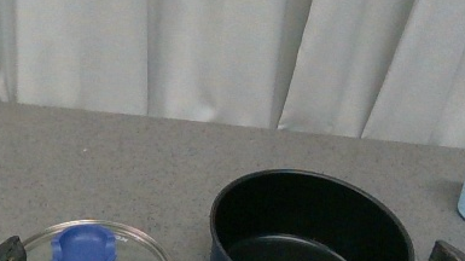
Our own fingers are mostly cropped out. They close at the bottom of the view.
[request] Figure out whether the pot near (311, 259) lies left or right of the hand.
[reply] Right, no doubt.
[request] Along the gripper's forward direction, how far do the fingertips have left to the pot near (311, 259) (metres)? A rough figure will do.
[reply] The pot near (311, 259): 0.30 m.
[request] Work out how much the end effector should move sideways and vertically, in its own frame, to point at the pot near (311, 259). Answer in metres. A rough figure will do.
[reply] Shift 0.13 m to the right and 0.26 m down.
